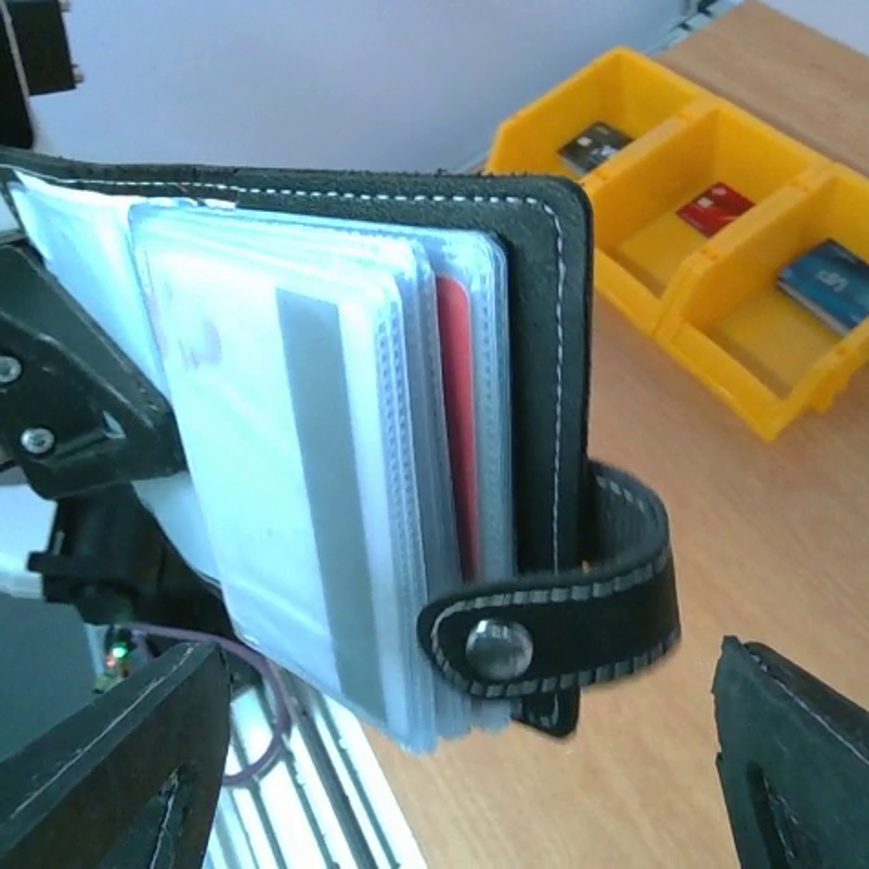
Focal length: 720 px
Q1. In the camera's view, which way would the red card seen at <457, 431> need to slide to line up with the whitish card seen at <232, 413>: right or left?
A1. left

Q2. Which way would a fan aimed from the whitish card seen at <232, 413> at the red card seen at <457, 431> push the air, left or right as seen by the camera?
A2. right

